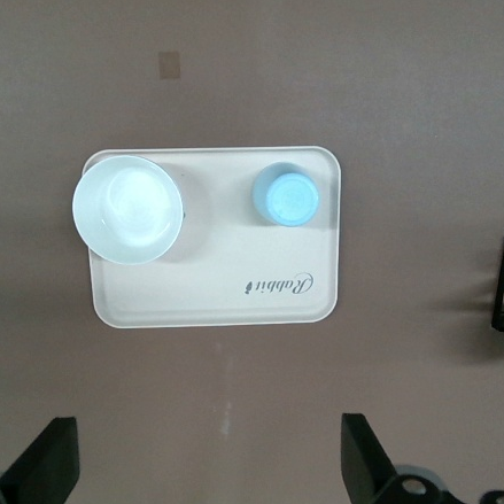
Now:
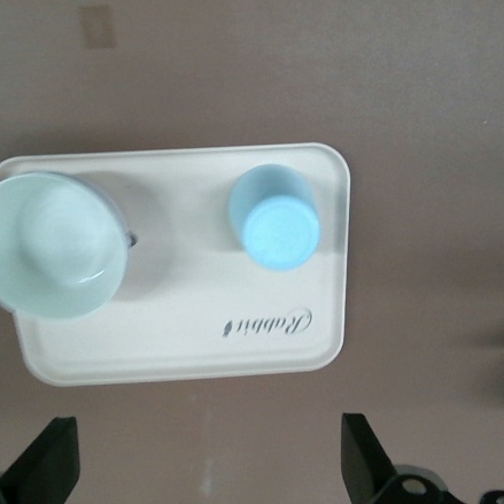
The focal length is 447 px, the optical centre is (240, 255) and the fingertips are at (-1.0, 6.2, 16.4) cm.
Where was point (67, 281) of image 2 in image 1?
[133, 242]
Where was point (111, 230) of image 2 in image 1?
[169, 203]
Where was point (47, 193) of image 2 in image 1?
[126, 175]
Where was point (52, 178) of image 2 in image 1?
[136, 160]
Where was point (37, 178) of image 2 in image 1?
[124, 161]
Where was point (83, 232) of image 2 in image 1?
[148, 206]
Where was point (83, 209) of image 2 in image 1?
[150, 189]
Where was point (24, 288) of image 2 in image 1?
[104, 242]
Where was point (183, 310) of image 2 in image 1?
[215, 271]
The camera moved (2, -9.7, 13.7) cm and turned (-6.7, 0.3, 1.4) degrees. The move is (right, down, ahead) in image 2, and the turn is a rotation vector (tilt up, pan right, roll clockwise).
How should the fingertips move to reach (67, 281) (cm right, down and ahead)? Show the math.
Same point in image 1: (133, 242)
Lens distortion: small
Without the rotation = (133, 242) rotated by (6.7, -0.3, -1.4) degrees = (129, 192)
Parallax in y = 192 - 281 = -89 px
Pixels from centre = 192 - 255 = -63 px
Depth = (focal length * move down - pixels from centre * move ahead) / parallax = (447 * (-9.7) - (-63) * 13.7) / (-89) = (-4335.9 - (-863.1)) / (-89) = -3472.8 / (-89) = 39.0 cm
Right of the camera = (x - centre x) * depth / focal length = (67 - 240) * 39.0 / 447 = -15.1 cm
Down from the camera = (y - centre y) * depth / focal length = (281 - 255) * 39.0 / 447 = 2.3 cm
From the fingertips = (right, down, depth) - fingertips = (-15.1, 2.3, 39.0) - (-1.0, 6.2, 16.4) = (-14.1, -3.9, 22.6) cm
Would the fingertips close on that exact spot? no
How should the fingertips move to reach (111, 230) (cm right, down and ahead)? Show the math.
Same point in image 1: (169, 203)
Lens distortion: small
Without the rotation = (169, 203) rotated by (6.7, -0.3, -1.4) degrees = (163, 151)
Parallax in y = 151 - 230 = -79 px
Pixels from centre = 151 - 255 = -104 px
Depth = (focal length * move down - pixels from centre * move ahead) / parallax = (447 * (-9.7) - (-104) * 13.7) / (-79) = (-4335.9 - (-1424.8)) / (-79) = -2911.1 / (-79) = 36.8 cm
Right of the camera = (x - centre x) * depth / focal length = (111 - 240) * 36.8 / 447 = -10.6 cm
Down from the camera = (y - centre y) * depth / focal length = (230 - 255) * 36.8 / 447 = -2.1 cm
From the fingertips = (right, down, depth) - fingertips = (-10.6, -2.1, 36.8) - (-1.0, 6.2, 16.4) = (-9.6, -8.3, 20.4) cm
Would the fingertips close on that exact spot? no
